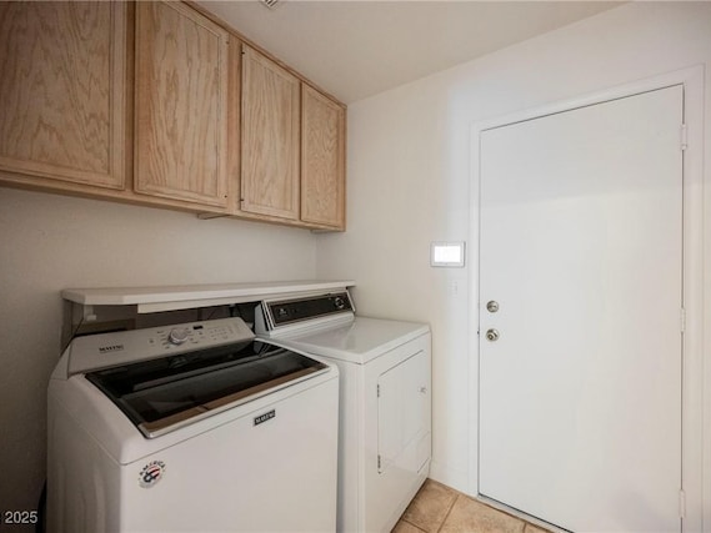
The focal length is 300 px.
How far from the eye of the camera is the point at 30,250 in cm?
122

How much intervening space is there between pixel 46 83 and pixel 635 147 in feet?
7.37

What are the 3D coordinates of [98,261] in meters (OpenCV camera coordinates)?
(-1.13, -0.02, 1.38)

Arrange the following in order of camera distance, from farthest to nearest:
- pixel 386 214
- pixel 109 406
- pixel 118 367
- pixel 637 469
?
pixel 386 214 > pixel 637 469 > pixel 118 367 > pixel 109 406

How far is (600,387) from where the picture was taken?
1346 millimetres

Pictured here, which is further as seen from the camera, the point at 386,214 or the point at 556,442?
the point at 386,214

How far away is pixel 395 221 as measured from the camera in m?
2.00

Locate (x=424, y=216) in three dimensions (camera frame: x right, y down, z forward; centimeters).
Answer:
(44, -31, 187)

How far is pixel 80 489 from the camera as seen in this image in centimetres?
88

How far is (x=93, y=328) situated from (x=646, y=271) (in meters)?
2.27

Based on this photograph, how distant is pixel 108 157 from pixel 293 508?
1426 millimetres

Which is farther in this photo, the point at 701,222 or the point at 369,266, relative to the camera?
the point at 369,266

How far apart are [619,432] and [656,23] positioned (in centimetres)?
179

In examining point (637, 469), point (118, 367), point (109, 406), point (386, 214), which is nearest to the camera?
point (109, 406)

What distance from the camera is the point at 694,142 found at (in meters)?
1.15

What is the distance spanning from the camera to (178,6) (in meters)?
1.31

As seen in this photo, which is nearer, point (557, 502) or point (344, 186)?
point (557, 502)

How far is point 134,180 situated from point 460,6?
1.58m

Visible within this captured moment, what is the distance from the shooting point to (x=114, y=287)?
140 centimetres

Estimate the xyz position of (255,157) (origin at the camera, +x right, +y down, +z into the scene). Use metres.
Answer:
(-0.53, -0.58, 1.62)

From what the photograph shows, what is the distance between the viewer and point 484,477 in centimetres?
165

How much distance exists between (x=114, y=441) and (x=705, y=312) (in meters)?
2.00

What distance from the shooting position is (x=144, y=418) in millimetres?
792
